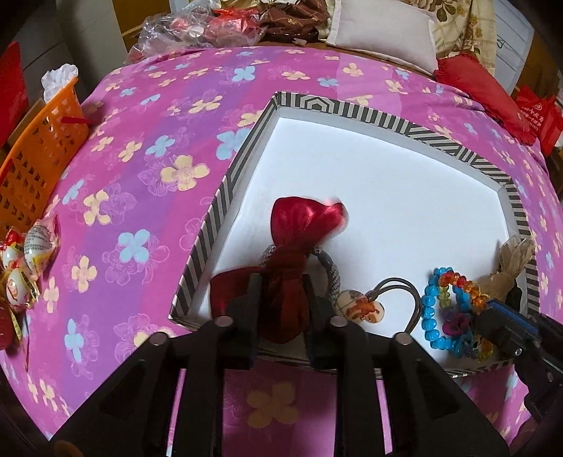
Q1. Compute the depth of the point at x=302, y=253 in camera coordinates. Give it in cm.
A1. Looks like 12.1 centimetres.

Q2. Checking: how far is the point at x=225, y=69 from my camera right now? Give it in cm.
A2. Around 31.1 centimetres.

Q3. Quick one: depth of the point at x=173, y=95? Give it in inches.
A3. Its depth is about 10.8 inches.

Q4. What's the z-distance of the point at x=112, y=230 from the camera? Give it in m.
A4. Approximately 0.166 metres.

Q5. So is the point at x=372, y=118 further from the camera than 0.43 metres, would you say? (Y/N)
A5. N

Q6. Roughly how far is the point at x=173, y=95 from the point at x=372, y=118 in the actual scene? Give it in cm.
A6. My estimate is 30.3 centimetres.

